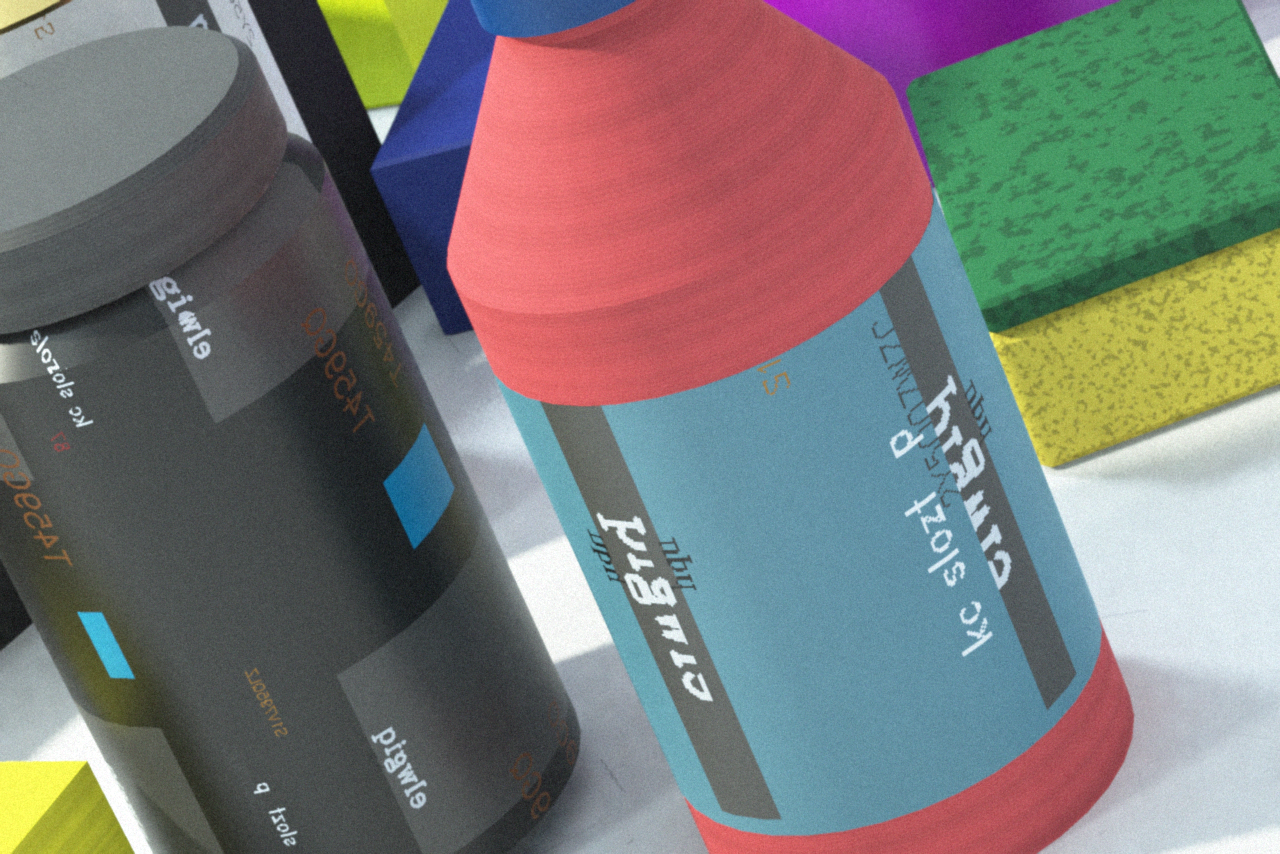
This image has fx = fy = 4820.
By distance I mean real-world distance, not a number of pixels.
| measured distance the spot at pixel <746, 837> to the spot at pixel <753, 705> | 26 mm |
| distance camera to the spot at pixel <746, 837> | 664 mm |
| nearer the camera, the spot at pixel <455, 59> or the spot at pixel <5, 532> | The spot at pixel <5, 532> |
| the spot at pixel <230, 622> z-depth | 670 mm |
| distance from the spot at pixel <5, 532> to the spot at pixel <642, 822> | 103 mm |
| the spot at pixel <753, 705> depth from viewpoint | 647 mm |
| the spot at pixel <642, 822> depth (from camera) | 704 mm |
